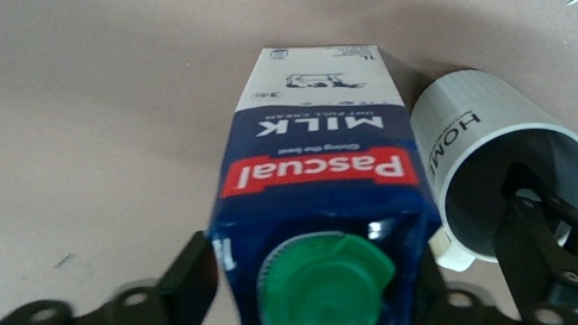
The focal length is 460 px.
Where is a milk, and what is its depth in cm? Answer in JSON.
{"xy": [317, 151], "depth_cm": 15.0}
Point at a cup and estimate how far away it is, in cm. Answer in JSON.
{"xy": [478, 122], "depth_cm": 22.4}
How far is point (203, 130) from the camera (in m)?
0.310
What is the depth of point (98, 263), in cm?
34.3
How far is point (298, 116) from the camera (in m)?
0.179
